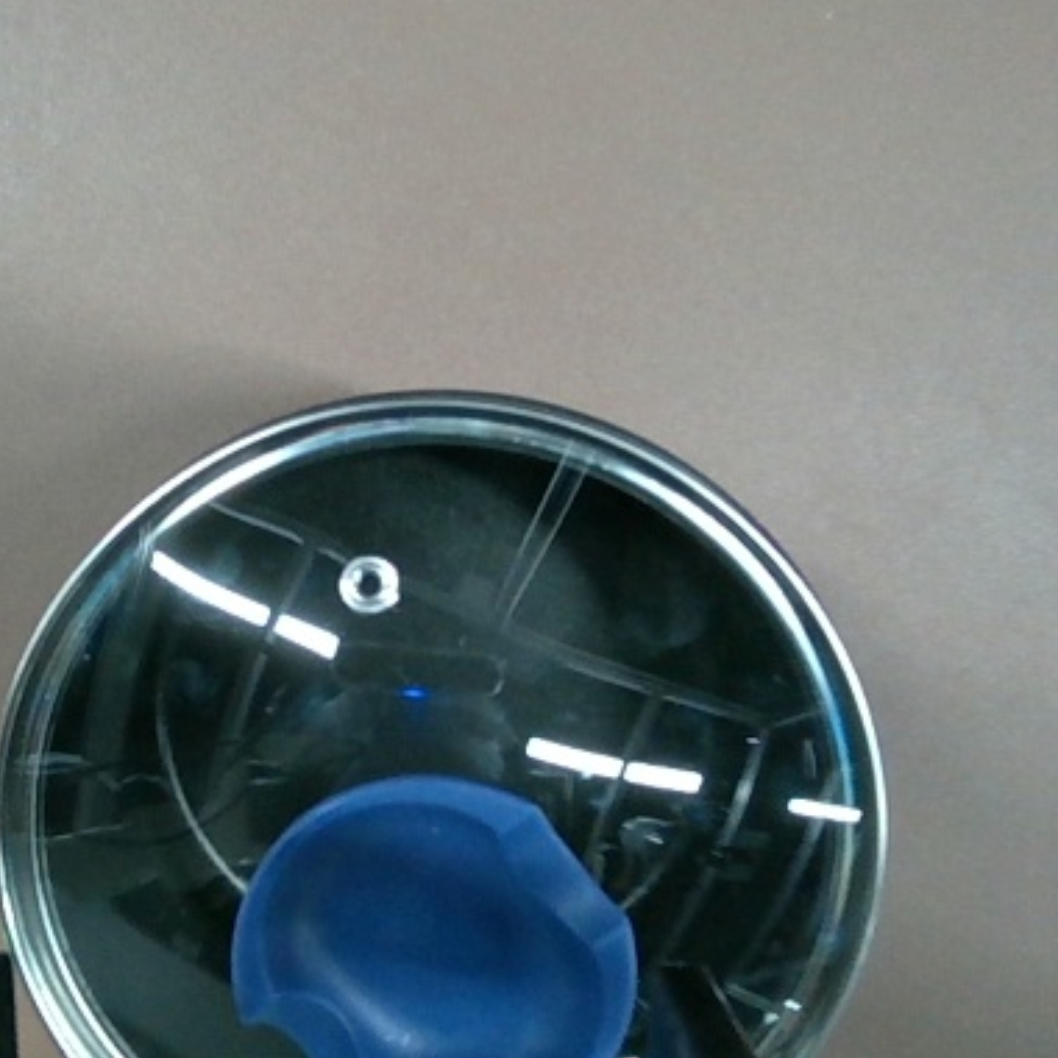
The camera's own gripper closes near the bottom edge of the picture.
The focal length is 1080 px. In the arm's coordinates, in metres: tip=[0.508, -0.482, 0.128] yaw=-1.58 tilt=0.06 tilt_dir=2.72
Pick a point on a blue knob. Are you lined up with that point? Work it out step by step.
Blue knob: at (432, 956)
Spot straight below the gripper: (333, 1024)
Error right in the image: about 0.015 m
Error up in the image: about 0.015 m
Image right, in the arm's axes = (cos(yaw), sin(yaw)) = (cos(-1.58), sin(-1.58)) = (-0.009, -1.000)
Image up, in the arm's axes = (-sin(yaw), cos(yaw)) = (1.000, -0.009)
Move = error right * image right + error up * image up = 0.015 * (-0.009, -1.000) + 0.015 * (1.000, -0.009) = (0.015, -0.015) m
New position = tip + move = (0.508, -0.482) + (0.015, -0.015) = (0.523, -0.497) m
Distance to move = sqrt(0.015^2 + (-0.015)^2) = 0.021 m
Lined up (within 0.02 m)? 0.021 >= 0.02, so no
